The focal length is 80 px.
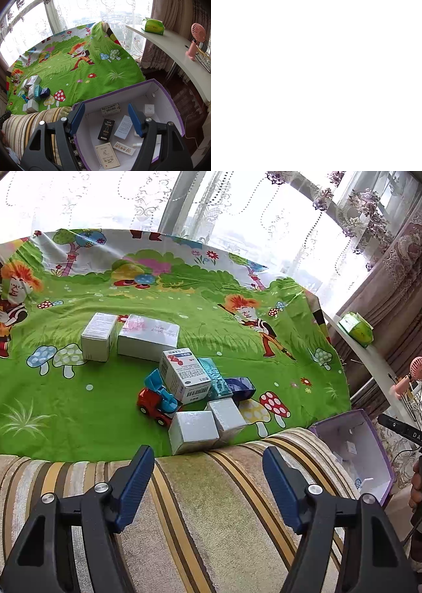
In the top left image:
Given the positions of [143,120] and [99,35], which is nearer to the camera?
[143,120]

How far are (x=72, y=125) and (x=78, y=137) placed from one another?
6.35 inches

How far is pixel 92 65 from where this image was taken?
35.1 centimetres

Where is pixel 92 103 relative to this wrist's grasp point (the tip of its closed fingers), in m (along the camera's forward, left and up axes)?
(0.127, 0.048, -0.035)

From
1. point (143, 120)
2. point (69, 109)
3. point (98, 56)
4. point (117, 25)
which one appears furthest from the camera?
point (117, 25)

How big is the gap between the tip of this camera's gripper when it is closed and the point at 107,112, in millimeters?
180

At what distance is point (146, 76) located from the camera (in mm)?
1029

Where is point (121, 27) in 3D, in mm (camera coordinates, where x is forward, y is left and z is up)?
(599, -136, 486)

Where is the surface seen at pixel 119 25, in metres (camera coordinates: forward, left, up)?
(0.586, -0.113, 0.493)

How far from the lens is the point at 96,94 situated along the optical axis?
0.253m

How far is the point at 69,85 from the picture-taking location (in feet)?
0.957

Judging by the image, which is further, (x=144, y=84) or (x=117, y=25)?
(x=117, y=25)

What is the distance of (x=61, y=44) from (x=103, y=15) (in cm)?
41.0

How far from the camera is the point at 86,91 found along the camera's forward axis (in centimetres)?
26.0

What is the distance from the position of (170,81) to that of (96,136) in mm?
1330

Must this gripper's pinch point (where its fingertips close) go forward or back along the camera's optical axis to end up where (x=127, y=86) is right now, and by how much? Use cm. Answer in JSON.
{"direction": "forward", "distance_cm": 12.2}

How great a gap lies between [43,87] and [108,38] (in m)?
0.383

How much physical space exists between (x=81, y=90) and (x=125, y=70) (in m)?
0.180

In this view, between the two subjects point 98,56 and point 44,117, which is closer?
point 44,117

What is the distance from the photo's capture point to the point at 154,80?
0.848 feet

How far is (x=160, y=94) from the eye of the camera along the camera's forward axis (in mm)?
250

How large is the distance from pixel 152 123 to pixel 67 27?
782 millimetres

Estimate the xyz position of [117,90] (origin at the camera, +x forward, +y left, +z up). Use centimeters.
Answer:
(24.7, -3.3, -2.6)

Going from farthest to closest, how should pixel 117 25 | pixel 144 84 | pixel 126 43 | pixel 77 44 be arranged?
pixel 126 43 → pixel 117 25 → pixel 77 44 → pixel 144 84

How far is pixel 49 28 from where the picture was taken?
0.475m

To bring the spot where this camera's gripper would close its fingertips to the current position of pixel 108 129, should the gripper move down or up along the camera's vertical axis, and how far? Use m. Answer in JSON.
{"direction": "down", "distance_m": 0.125}

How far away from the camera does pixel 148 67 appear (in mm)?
1012
